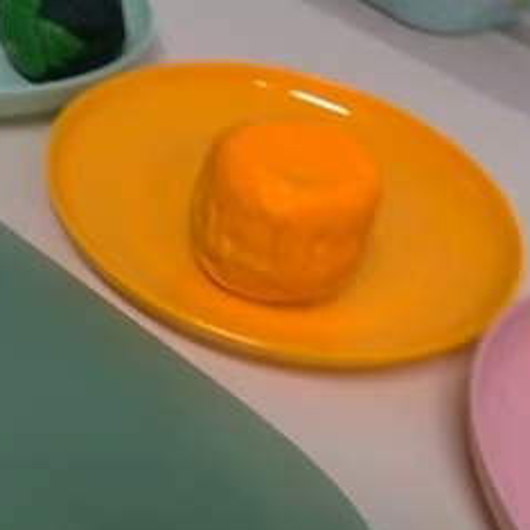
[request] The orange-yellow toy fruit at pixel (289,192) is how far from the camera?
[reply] 30.9 centimeters.
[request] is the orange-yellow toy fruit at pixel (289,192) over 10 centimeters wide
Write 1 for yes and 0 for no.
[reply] 0
